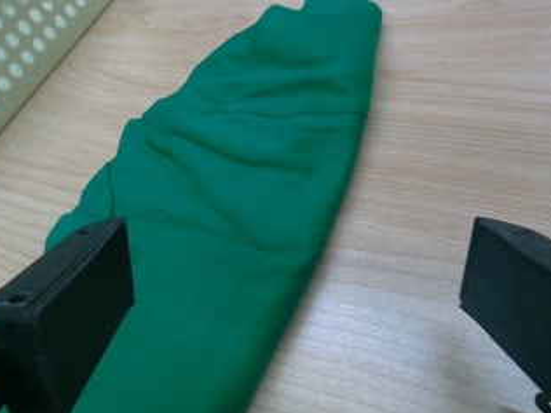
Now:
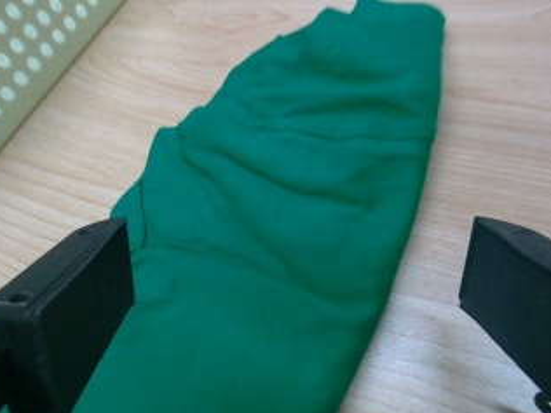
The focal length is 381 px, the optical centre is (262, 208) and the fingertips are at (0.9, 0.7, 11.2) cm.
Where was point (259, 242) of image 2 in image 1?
[211, 208]
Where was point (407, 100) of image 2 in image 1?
[341, 79]
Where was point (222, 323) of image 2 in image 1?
[176, 277]
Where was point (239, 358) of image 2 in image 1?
[191, 304]
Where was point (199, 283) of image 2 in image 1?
[158, 245]
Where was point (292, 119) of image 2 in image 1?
[242, 102]
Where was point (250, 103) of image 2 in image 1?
[206, 91]
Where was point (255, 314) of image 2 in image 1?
[205, 268]
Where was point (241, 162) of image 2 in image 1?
[197, 142]
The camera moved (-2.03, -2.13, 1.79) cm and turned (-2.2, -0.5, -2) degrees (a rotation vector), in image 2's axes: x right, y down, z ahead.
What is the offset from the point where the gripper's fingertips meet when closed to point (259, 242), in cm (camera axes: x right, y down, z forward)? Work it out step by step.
Match in image 1: (211, 208)
Lens distortion: small
Corrected for the turn = (211, 208) rotated by (2.2, 0.5, 2) degrees = (215, 192)
Parallax in y = 192 - 242 = -50 px
Pixels from centre = 192 - 208 = -16 px
Depth = (focal length * move down - pixels from centre * move ahead) / parallax = (381 * (-2.13) - (-16) * 1.79) / (-50) = (-811.53 - (-28.64)) / (-50) = -782.89 / (-50) = 15.7 cm
Right of the camera = (x - centre x) * depth / focal length = (259 - 262) * 15.7 / 381 = -0.1 cm
Down from the camera = (y - centre y) * depth / focal length = (242 - 208) * 15.7 / 381 = 1.4 cm
From the fingertips = (right, down, depth) - fingertips = (-0.1, 1.4, 15.7) - (0.9, 0.7, 11.2) = (-1.0, 0.7, 4.5) cm
If I closed now, would that point be between the fingertips? no
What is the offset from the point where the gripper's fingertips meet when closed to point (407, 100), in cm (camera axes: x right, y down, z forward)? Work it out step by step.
Match in image 1: (341, 79)
Lens distortion: small
Corrected for the turn = (341, 79) rotated by (2.2, 0.5, 2) degrees = (350, 65)
Parallax in x = 350 - 407 = -57 px
Pixels from centre = 350 - 262 = 88 px
Depth = (focal length * move right - pixels from centre * move ahead) / parallax = (381 * (-2.03) - 88 * 1.79) / (-57) = (-773.43 - 157.52) / (-57) = -930.95 / (-57) = 16.3 cm
Right of the camera = (x - centre x) * depth / focal length = (407 - 262) * 16.3 / 381 = 6.2 cm
Down from the camera = (y - centre y) * depth / focal length = (100 - 208) * 16.3 / 381 = -4.6 cm
From the fingertips = (right, down, depth) - fingertips = (6.2, -4.6, 16.3) - (0.9, 0.7, 11.2) = (5.3, -5.3, 5.1) cm
If I closed now, would that point be between the fingertips? no
